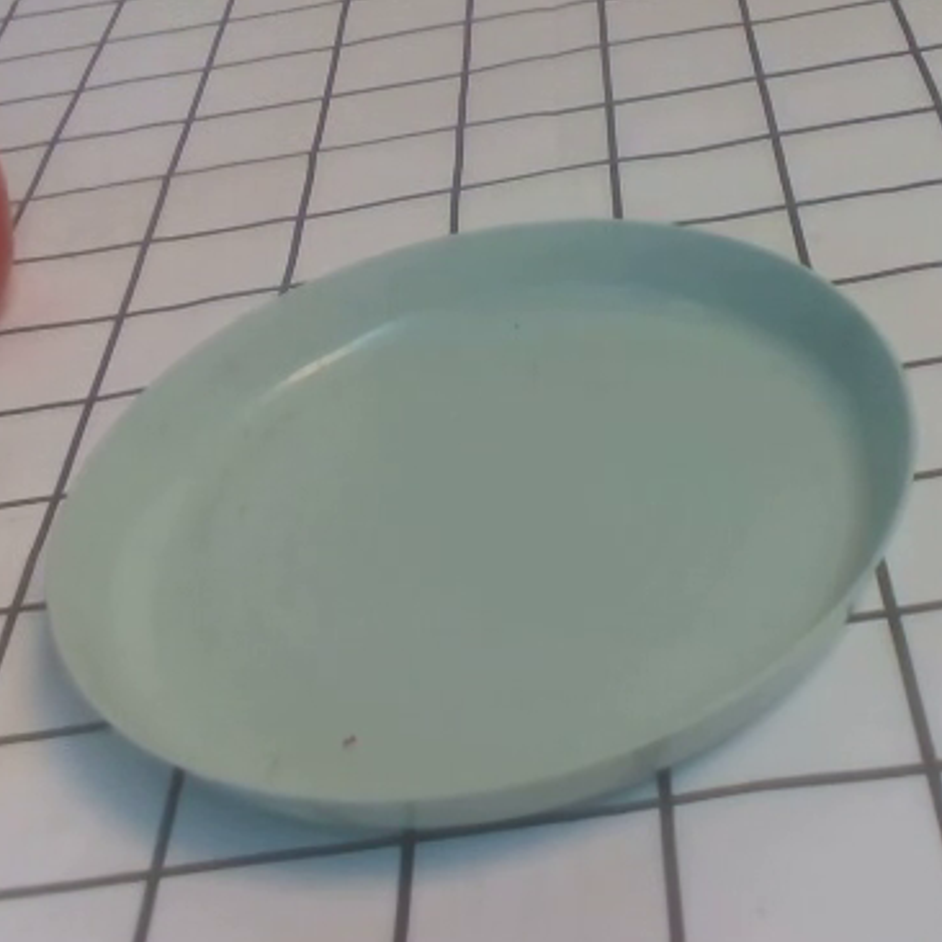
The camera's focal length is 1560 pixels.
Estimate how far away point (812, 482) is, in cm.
36.1
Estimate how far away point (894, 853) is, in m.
0.287
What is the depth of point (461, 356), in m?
0.420
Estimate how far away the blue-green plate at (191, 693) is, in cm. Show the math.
Actual size: about 19.6 cm
Opposite edges: (52, 623), (912, 432)
Size in pixels = sqrt((912 - 52)^2 + (623 - 432)^2) = 881 px
Depth = focal length * actual size / size in pixels = 1560 * 19.6 / 881 = 34.7 cm
